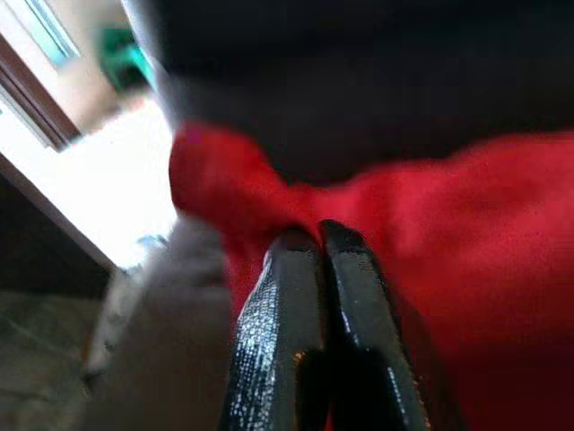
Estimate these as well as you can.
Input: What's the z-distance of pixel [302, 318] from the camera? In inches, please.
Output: About 2.3 in.
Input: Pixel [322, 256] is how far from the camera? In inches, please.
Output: 3.0 in or so.
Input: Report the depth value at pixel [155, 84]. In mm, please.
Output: It's roughly 489 mm from the lens.
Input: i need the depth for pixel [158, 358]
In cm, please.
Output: Around 36.2 cm.
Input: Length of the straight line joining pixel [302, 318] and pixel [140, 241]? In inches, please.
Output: 40.1 in or so.
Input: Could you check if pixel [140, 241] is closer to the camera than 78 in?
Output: yes
